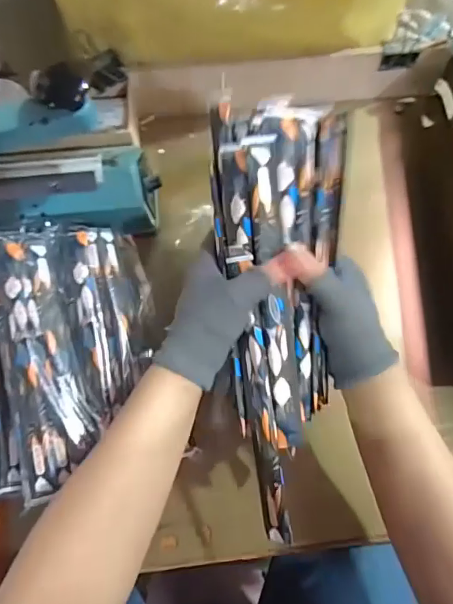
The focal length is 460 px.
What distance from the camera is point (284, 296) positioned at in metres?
0.356

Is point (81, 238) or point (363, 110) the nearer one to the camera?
point (81, 238)

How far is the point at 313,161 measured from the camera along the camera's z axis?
0.351 metres

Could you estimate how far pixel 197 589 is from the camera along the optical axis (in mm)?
787

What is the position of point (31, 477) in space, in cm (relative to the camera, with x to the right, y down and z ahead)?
(-16.6, 15.1, 40.0)

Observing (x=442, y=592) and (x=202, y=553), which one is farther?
(x=202, y=553)

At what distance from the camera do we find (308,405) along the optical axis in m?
0.377

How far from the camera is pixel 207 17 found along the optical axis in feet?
1.514

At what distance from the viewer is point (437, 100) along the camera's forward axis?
1.965 feet

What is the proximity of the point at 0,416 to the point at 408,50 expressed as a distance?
56.1 cm

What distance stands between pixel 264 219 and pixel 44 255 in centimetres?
23.9

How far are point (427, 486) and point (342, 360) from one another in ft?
0.358

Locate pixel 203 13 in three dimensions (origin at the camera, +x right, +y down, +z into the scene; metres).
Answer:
(-0.021, -0.276, 0.456)

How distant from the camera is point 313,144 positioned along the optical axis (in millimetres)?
350

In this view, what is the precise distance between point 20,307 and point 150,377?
17.3cm

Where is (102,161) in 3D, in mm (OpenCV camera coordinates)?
(-119, -135, 459)

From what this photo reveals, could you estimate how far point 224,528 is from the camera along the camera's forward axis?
1.456ft

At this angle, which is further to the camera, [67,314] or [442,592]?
[67,314]

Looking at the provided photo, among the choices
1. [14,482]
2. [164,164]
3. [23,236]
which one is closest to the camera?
[14,482]

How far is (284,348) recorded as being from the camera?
35.8 cm

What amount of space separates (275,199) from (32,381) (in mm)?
266

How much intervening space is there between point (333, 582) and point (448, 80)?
60.7 centimetres

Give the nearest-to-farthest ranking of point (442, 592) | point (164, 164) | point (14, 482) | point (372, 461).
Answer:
point (442, 592) → point (372, 461) → point (14, 482) → point (164, 164)
